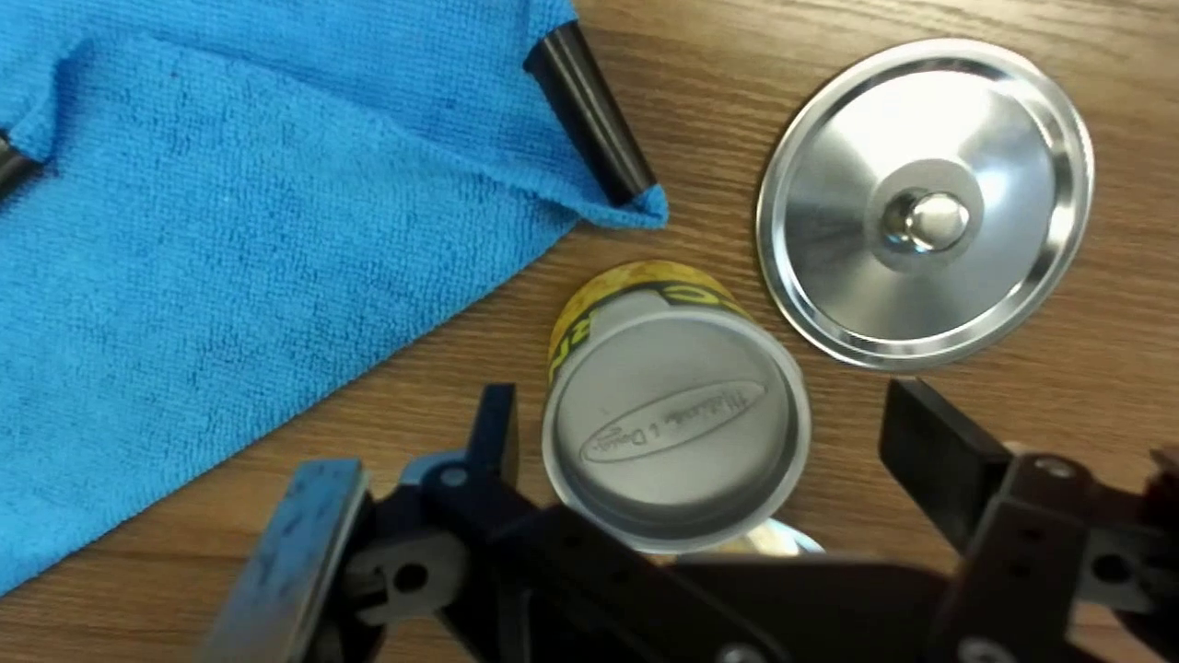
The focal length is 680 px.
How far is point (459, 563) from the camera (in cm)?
11.3
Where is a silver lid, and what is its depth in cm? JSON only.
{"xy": [923, 203], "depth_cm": 20.1}
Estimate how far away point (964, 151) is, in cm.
20.3
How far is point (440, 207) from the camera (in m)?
0.201
